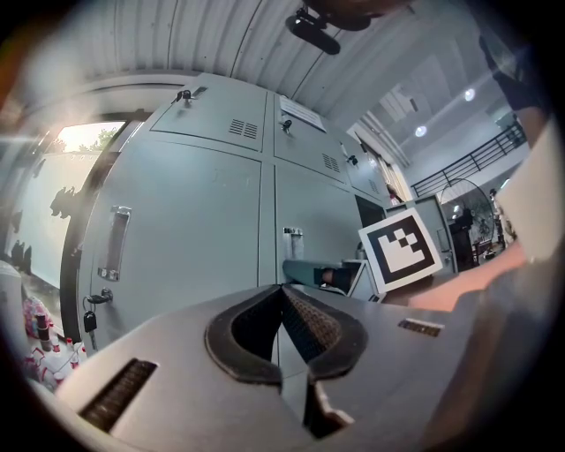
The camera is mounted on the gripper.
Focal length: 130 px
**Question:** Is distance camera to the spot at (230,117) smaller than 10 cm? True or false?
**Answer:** False

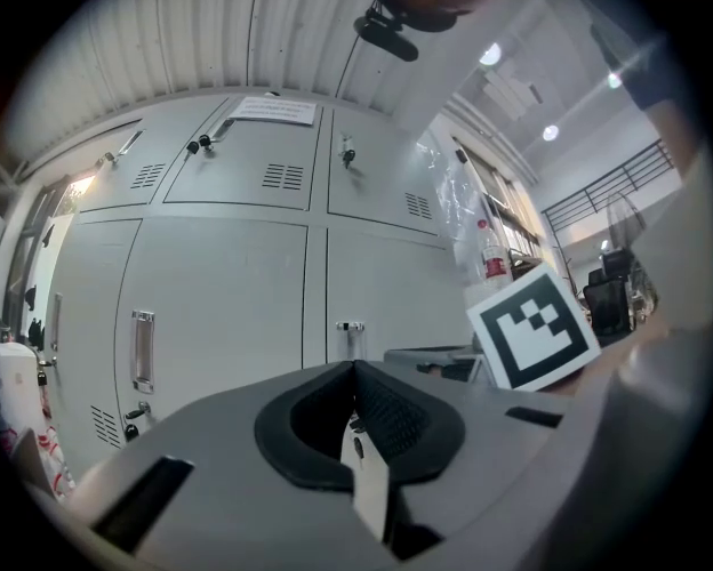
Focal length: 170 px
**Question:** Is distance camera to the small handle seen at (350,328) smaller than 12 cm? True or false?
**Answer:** False

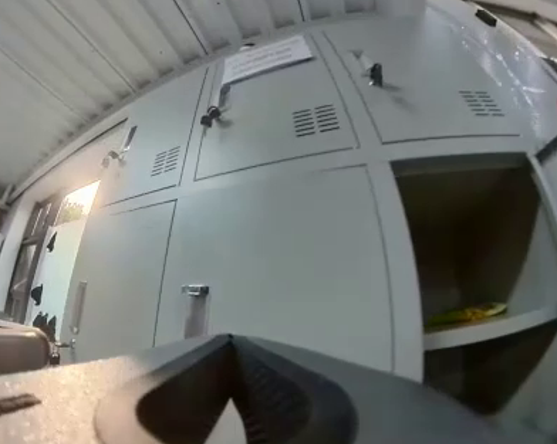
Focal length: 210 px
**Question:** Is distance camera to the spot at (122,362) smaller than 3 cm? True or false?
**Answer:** False

